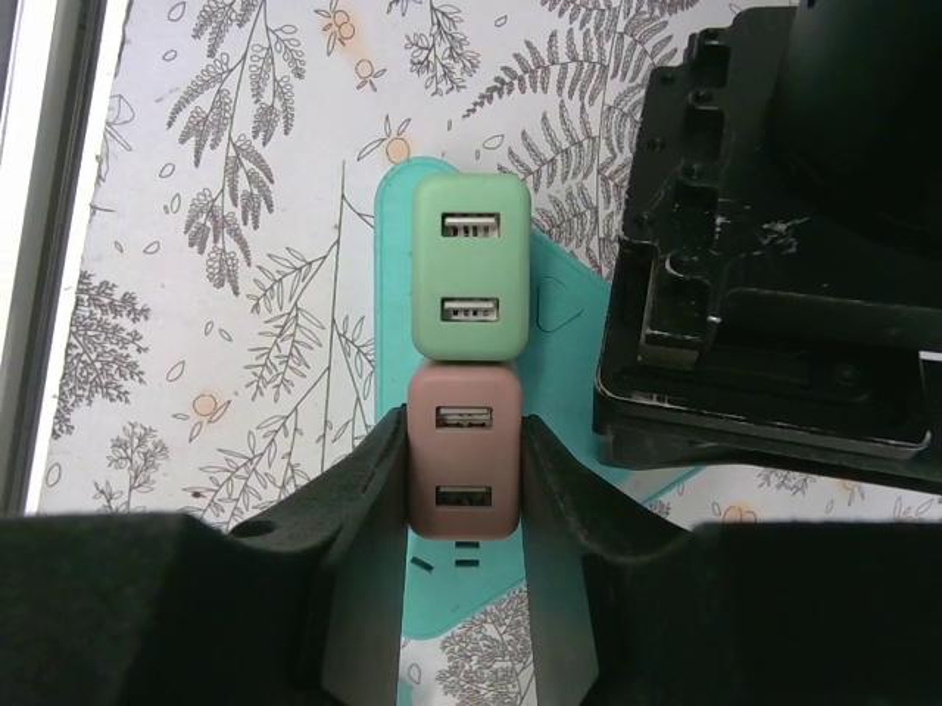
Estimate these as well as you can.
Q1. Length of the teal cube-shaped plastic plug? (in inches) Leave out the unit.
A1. 1.6

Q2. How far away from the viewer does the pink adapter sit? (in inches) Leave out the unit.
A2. 5.1

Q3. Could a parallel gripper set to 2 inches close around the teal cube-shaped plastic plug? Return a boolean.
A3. true

